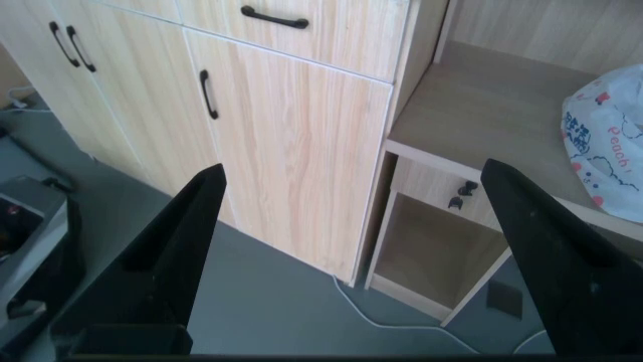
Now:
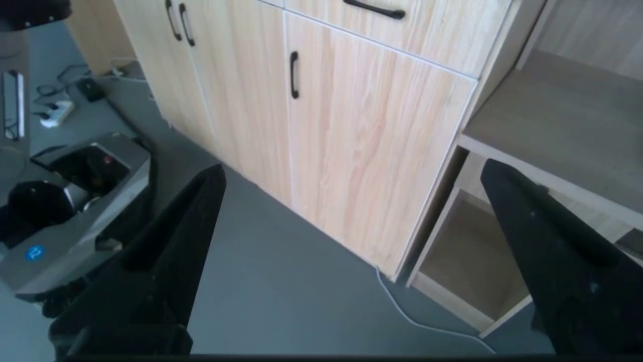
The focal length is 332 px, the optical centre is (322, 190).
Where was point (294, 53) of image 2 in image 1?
[204, 72]
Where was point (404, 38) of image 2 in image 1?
[312, 48]
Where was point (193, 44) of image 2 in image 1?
[93, 70]
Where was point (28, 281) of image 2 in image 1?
out of view
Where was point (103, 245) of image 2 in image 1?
[19, 311]
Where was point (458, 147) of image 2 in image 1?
[387, 152]
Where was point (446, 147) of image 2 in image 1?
[375, 153]
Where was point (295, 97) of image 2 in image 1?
[215, 117]
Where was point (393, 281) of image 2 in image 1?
[351, 286]
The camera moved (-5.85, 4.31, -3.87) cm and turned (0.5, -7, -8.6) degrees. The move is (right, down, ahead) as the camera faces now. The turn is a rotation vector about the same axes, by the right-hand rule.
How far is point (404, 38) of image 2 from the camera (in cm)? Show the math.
In image 1: (312, 48)
Lens distortion: small
With the camera's turn undone = (312, 48) rotated by (-0.5, 7, 8.6) degrees = (374, 53)
Shift in x = 374 − 404 = -30 px
Pixels from centre = 374 − 322 = 52 px
Depth = (focal length × move right − pixels from centre × move ahead) / shift = (332 × (-5.85) − 52 × (-3.87)) / (-30) = (-1942.2 − (-201.24)) / (-30) = -1740.96 / (-30) = 58.0 cm
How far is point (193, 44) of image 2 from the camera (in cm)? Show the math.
In image 1: (93, 70)
Lens distortion: small
With the camera's turn undone = (93, 70) rotated by (-0.5, 7, 8.6) degrees = (167, 54)
Shift in x = 167 − 193 = -26 px
Pixels from centre = 167 − 322 = -155 px
Depth = (focal length × move right − pixels from centre × move ahead) / shift = (332 × (-5.85) − (-155) × (-3.87)) / (-26) = (-1942.2 − 599.85) / (-26) = -2542.05 / (-26) = 97.8 cm
